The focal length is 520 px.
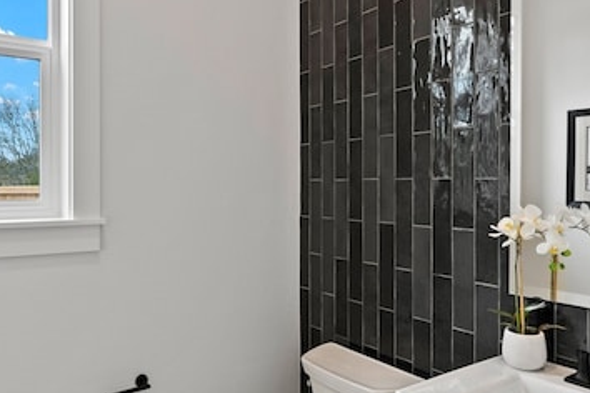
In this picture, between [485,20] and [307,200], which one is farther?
[307,200]

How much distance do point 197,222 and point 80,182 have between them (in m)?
0.43

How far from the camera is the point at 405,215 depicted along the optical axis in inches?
66.4

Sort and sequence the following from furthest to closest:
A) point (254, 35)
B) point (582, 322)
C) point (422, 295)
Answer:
point (254, 35) → point (422, 295) → point (582, 322)

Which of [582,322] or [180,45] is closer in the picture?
[582,322]

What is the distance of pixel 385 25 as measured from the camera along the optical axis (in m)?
1.74

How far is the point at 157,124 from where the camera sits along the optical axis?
69.2 inches

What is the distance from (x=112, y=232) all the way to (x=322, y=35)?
42.0 inches

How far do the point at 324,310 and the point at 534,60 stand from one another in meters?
1.15

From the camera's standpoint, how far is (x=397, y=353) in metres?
1.73

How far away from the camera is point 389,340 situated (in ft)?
5.79

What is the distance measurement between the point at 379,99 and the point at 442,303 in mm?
691

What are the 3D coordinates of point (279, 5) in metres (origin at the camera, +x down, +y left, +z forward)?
(-0.76, 0.07, 2.07)

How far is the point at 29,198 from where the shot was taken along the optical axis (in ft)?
5.38

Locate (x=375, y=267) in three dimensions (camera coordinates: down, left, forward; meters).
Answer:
(0.24, -0.27, 1.80)

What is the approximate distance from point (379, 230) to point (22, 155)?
1.19 metres

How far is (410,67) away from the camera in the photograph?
166 cm

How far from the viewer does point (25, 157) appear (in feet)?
5.39

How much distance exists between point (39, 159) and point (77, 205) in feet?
0.72

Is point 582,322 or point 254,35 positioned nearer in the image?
point 582,322

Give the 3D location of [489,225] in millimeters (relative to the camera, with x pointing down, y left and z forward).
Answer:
(79, -528, 1456)

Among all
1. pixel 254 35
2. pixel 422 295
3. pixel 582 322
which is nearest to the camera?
pixel 582 322

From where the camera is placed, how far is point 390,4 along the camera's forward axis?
172 centimetres
